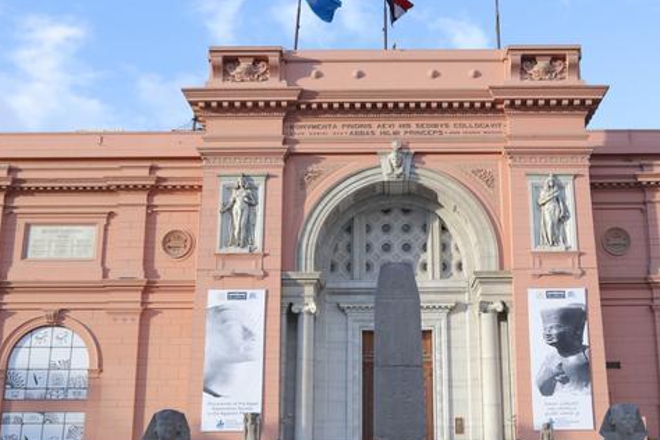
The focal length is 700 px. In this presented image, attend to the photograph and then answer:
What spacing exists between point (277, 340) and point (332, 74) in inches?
404

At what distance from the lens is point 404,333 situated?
8652 millimetres

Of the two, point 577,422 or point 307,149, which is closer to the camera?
point 577,422

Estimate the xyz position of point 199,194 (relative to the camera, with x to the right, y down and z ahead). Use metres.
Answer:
(-4.91, -0.95, 27.51)

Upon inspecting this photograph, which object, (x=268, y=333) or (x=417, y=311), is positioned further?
(x=268, y=333)

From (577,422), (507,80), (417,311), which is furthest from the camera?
(507,80)

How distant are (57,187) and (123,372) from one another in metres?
7.63

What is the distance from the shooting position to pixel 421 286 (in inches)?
1016

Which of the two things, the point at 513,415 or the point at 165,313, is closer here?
the point at 513,415

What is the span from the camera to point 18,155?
28923 millimetres

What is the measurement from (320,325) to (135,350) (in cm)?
668

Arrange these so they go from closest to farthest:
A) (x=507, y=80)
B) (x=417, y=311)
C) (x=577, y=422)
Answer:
(x=417, y=311), (x=577, y=422), (x=507, y=80)

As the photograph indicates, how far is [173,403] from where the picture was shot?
25.1 metres

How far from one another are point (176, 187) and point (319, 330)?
7816 millimetres

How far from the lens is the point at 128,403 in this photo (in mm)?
24990

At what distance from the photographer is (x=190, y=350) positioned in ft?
83.8

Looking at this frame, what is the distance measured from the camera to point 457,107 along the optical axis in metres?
25.5

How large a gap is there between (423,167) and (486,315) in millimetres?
5756

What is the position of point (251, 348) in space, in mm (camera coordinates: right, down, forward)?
(-2546, 4208, 23040)

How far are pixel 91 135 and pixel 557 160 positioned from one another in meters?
18.3

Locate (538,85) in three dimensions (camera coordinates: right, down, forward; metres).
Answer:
(7.36, -4.74, 24.74)

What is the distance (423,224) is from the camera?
88.5 feet

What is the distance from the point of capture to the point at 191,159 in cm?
2800
